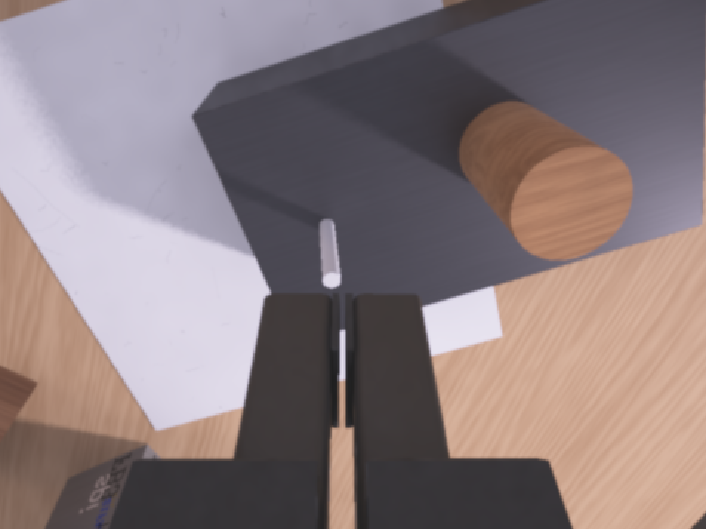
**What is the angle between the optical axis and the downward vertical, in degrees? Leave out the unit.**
30

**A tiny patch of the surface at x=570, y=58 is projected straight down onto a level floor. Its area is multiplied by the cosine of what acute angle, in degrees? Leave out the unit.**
0

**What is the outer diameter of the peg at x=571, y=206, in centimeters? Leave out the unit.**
4

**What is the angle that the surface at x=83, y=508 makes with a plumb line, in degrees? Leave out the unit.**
0

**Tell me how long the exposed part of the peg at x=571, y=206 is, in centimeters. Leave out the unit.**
6

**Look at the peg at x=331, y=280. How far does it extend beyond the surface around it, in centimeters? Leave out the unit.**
5

